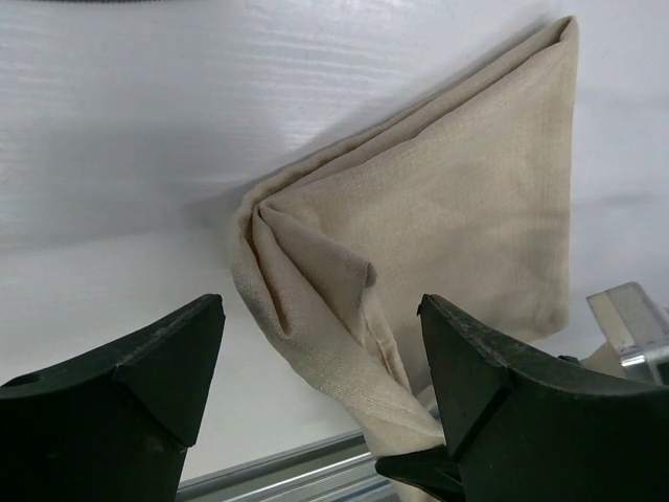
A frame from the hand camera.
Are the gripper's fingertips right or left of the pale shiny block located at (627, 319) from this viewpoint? Left
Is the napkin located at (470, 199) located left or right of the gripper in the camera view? Right
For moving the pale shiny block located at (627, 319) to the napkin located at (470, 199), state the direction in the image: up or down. Up
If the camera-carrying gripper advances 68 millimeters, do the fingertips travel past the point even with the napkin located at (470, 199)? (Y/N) N
